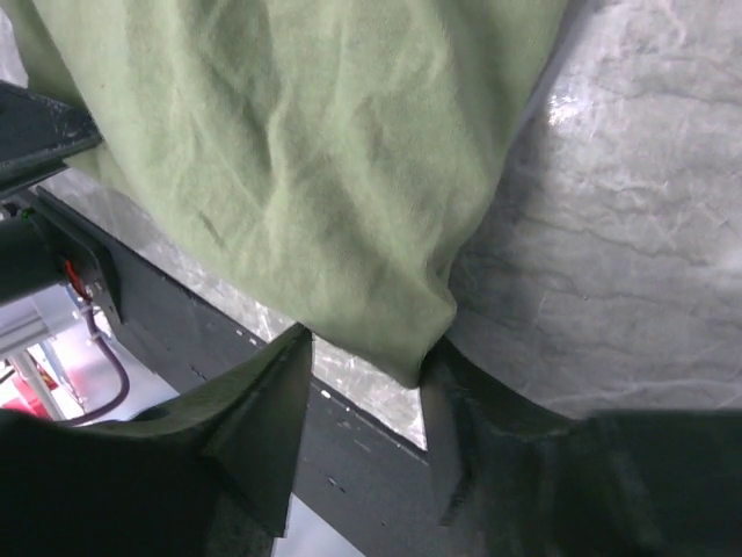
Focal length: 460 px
### What's the forward offset of the green cloth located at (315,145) from the fingertips along the tool axis?
roughly 0.013 m

### Sideways, where's the green cloth compared to the fingertips?
0.010 m left

